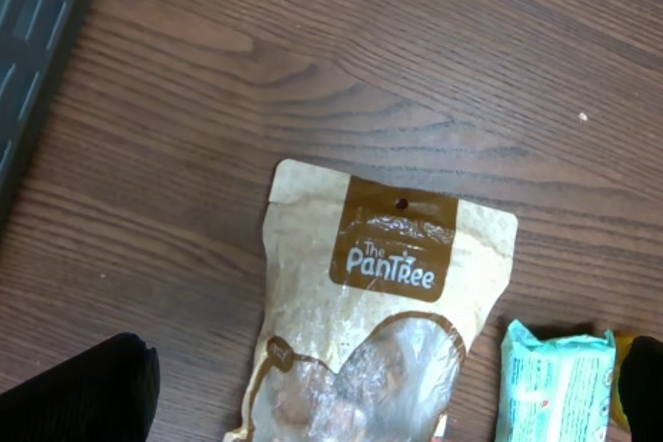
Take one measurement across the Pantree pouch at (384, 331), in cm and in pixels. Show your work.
Physical size: about 12.6 cm
Endpoints: (266, 308), (467, 347)
Size in the image = sqrt((467 - 266)^2 + (347 - 308)^2) = 205 px
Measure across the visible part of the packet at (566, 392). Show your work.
Physical size: about 6.8 cm
Endpoints: (502, 387), (609, 396)
Size in the image = sqrt((609 - 502)^2 + (396 - 387)^2) = 107 px
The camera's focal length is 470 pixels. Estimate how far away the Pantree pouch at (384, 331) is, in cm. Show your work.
Distance = focal length * physical size / size in the image = 470 * 12.6 / 205 = 28.9 cm
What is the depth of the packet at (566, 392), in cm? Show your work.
Distance = focal length * physical size / size in the image = 470 * 6.8 / 107 = 29.9 cm
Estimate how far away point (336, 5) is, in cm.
28.6
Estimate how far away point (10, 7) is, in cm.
19.0
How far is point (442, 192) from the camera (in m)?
0.301
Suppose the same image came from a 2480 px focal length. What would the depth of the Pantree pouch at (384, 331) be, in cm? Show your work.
Distance = focal length * physical size / size in the image = 2480 * 12.6 / 205 = 152.4 cm
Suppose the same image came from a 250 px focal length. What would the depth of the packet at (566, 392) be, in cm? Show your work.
Distance = focal length * physical size / size in the image = 250 * 6.8 / 107 = 15.9 cm
